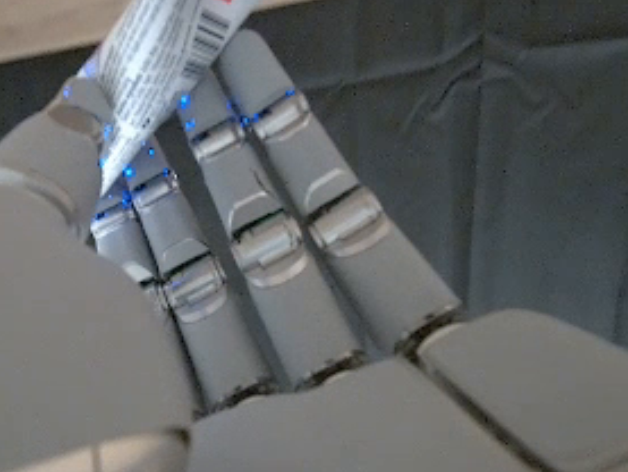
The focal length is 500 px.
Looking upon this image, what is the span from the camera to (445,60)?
1.671ft

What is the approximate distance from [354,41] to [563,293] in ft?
0.915

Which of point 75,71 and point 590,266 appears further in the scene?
point 75,71

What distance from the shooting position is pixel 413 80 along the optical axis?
51.7 centimetres

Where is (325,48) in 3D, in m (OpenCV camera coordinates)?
(0.005, -0.171, 0.541)

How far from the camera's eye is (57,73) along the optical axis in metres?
0.662

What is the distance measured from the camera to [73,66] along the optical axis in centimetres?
65.3

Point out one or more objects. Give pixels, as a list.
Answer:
- toothpaste tube (177, 14)

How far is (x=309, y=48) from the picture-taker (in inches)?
21.52

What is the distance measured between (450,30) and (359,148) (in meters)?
0.116

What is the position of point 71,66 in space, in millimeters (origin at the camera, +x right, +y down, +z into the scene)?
(-333, -216, 654)

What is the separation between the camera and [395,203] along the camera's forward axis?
526mm

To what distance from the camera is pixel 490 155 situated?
50.0cm

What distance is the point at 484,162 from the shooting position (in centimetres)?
50.3

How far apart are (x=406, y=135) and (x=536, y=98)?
0.329 feet

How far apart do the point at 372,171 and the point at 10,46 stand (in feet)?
1.563

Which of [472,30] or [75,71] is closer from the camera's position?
[472,30]
